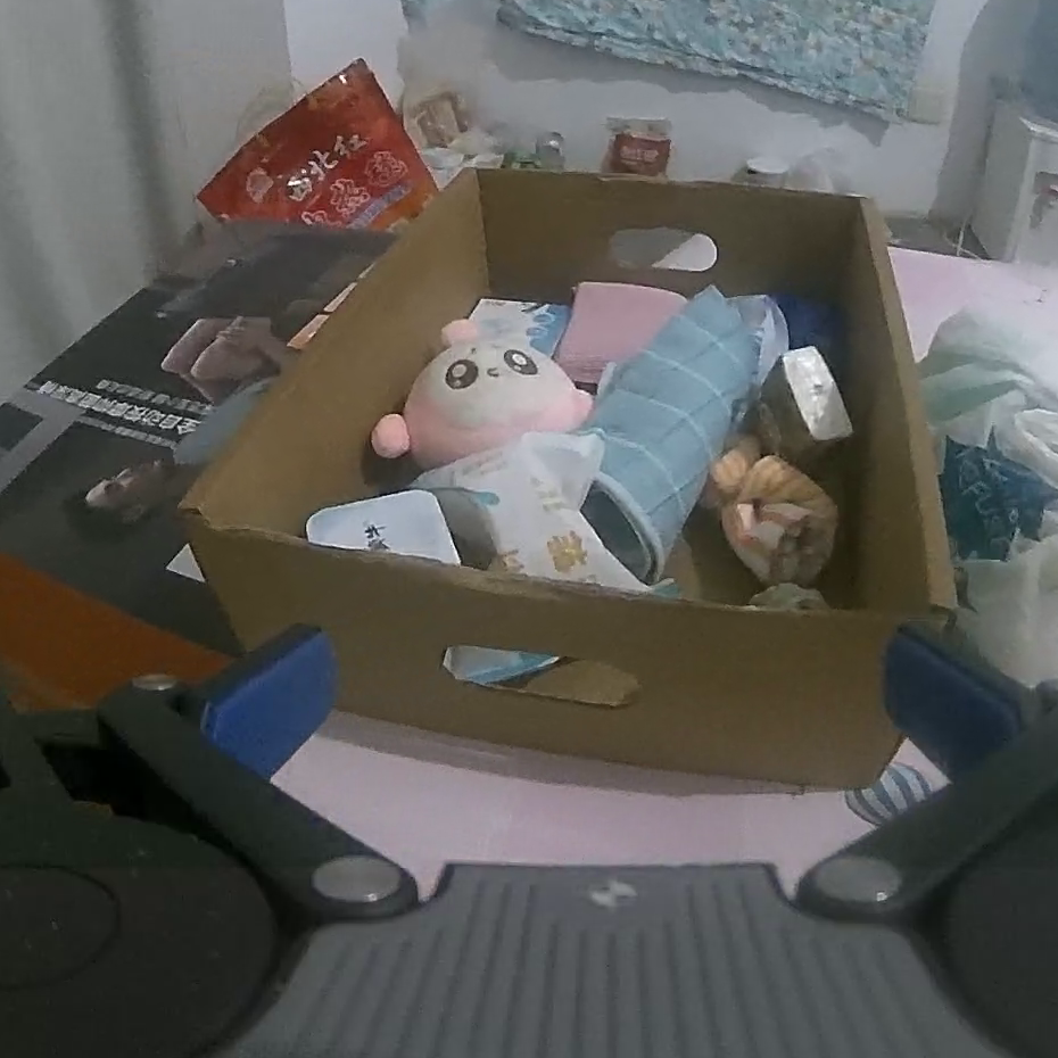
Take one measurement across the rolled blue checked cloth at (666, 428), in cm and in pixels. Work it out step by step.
True size ≈ 6.4 cm
Edge pixels: (599, 392), (717, 455)
Size in pixels = sqrt((717 - 599)^2 + (455 - 392)^2) = 134 px
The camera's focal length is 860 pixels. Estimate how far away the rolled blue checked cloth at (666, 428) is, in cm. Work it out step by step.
Distance = focal length * true size / size in pixels = 860 * 6.4 / 134 = 41.1 cm
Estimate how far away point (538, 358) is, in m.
0.420
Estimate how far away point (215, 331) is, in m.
0.633
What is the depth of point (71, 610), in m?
0.442
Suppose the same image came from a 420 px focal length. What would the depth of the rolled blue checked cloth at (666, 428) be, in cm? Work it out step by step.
Distance = focal length * true size / size in pixels = 420 * 6.4 / 134 = 20.1 cm
